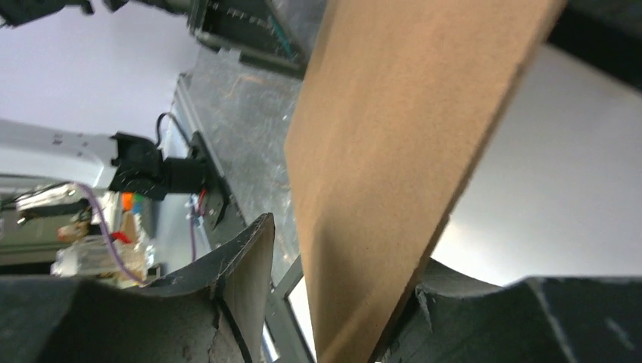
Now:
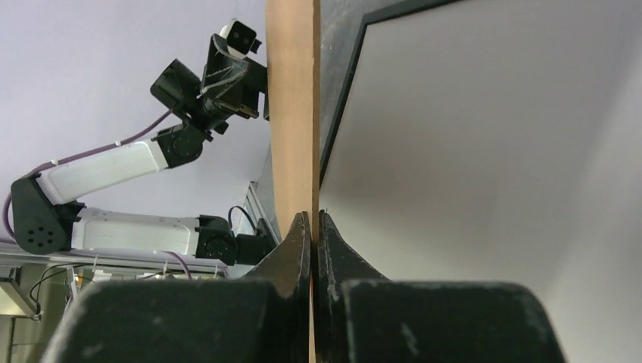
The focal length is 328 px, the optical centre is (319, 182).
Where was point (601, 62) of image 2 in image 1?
out of view
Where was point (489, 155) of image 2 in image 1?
[591, 190]
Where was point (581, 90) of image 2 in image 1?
out of view
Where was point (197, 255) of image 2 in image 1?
[111, 189]
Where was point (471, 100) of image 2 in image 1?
[579, 81]
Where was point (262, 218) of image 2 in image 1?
[198, 132]
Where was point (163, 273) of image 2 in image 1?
[70, 186]
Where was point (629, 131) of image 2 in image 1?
out of view
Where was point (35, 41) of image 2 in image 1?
out of view
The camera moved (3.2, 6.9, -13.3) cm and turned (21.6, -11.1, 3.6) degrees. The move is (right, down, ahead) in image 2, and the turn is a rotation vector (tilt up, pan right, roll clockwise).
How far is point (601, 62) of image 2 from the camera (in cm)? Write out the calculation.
Same point in image 1: out of view, so can't triangulate
Depth by eye ≈ 19.5 cm
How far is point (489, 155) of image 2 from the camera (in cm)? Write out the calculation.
Same point in image 1: (591, 190)
Lens distortion: small
With the camera's turn undone = (591, 190) rotated by (-21.6, 11.1, -3.6) degrees = (758, 313)
Shift in x = 758 - 489 = 269 px
Pixels from centre = 758 - 319 = 439 px
Depth = (focal length * move right - pixels from centre * move ahead) / shift = (328 * 3.2 - 439 * (-13.3)) / 269 = (1049.6 - (-5838.7)) / 269 = 6888.3 / 269 = 25.6 cm
